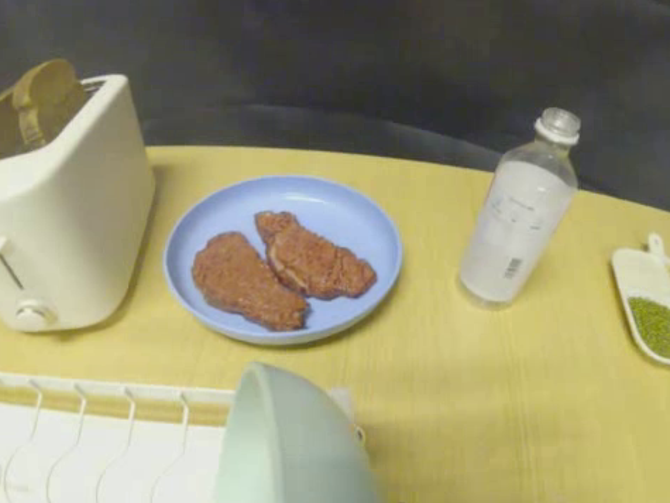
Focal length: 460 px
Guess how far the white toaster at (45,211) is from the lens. 26.6 centimeters
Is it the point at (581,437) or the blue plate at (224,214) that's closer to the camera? the point at (581,437)
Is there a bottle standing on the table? Yes, there is.
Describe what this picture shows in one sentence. A light wooden-looking table holds a white toaster with bread in it, a blue plate with two brown pieces of meat, a clear and white bottle, a white scoop with small green bits, and a white rack with a mint green dish.
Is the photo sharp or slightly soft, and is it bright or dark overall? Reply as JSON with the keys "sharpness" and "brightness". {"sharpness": "slightly soft", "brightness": "bright"}
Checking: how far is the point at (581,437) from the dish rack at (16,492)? 44.3 centimeters
